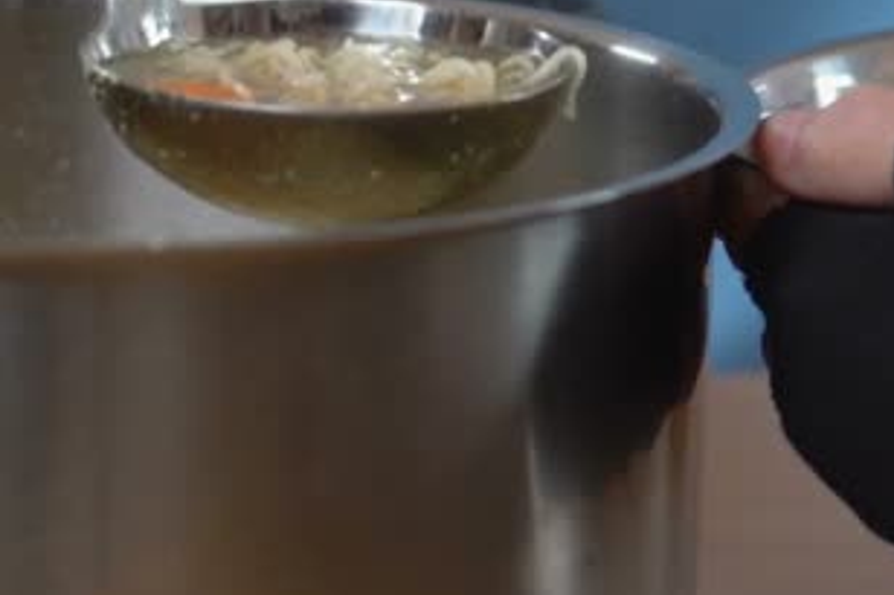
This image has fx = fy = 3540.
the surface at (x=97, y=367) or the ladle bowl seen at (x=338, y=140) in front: surface at (x=97, y=367)
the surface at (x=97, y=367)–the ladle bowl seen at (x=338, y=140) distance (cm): 13.8
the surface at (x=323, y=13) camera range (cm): 88.5
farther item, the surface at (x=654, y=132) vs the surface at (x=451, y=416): surface at (x=654, y=132)
